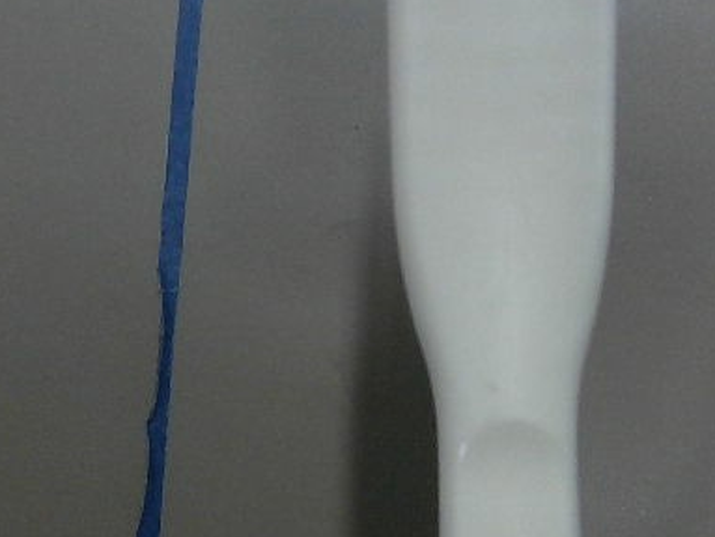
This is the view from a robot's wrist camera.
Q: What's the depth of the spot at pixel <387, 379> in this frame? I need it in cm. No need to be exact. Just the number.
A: 36
